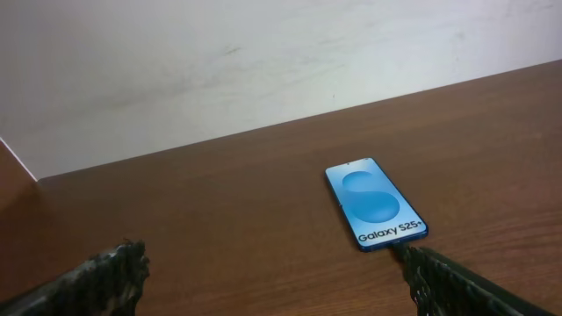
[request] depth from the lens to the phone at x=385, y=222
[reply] Approximately 0.310 m
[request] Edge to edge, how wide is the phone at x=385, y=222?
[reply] Approximately 0.073 m
